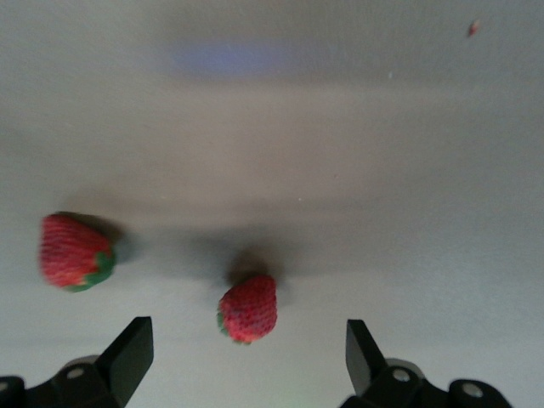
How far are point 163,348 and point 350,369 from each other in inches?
5.82

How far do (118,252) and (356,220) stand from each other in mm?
129

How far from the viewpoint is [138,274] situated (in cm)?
18.9

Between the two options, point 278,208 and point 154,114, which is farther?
point 278,208

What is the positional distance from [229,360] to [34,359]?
0.141 meters

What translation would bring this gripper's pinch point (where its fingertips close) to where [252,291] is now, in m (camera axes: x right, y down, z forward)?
(-0.001, -0.012, 0.016)

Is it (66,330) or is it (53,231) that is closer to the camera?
(53,231)

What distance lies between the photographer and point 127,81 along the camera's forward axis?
127mm

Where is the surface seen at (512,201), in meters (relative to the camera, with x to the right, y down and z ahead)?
(0.120, -0.002, 0.164)

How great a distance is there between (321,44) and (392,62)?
28mm

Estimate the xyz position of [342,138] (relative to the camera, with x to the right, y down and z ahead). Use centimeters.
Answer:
(2.9, -2.9, 14.3)

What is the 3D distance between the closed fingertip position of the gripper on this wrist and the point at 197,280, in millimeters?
47

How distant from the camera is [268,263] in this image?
0.185m

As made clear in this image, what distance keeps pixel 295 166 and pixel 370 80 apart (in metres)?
0.047

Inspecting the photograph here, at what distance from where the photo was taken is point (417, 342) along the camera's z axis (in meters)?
0.233

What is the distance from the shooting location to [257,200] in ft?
0.526

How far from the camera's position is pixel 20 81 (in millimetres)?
127

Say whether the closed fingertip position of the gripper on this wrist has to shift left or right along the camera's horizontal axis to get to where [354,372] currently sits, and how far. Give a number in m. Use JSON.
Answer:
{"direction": "right", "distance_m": 0.043}

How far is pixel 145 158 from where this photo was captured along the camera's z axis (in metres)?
0.147

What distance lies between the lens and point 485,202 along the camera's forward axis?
0.164 meters

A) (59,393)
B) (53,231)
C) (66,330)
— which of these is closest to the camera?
(59,393)

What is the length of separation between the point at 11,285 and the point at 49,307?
0.025 meters

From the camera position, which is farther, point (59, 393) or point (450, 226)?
point (450, 226)

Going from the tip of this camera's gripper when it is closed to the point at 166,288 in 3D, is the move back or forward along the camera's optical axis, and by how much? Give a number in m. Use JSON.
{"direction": "forward", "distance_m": 0.032}

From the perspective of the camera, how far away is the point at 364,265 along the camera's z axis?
0.188 metres

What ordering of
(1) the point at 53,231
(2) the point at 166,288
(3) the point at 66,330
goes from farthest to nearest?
(3) the point at 66,330
(2) the point at 166,288
(1) the point at 53,231

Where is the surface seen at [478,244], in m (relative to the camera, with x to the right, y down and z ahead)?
(0.112, 0.022, 0.180)
